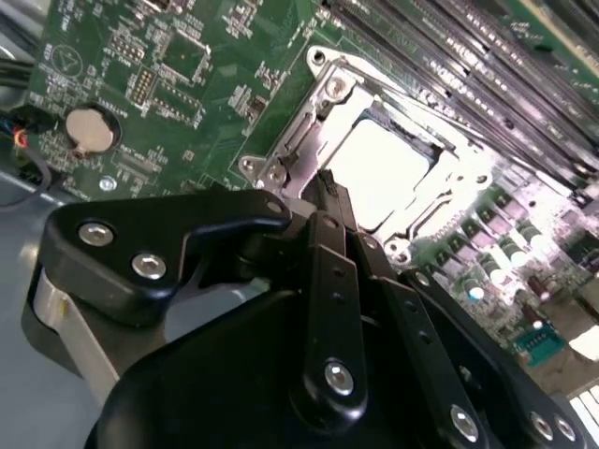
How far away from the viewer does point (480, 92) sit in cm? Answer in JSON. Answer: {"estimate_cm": 15.2}
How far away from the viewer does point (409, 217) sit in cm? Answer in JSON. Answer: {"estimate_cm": 18.0}
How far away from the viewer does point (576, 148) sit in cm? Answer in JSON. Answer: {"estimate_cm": 16.4}
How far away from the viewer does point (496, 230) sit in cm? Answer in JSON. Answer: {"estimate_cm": 18.2}
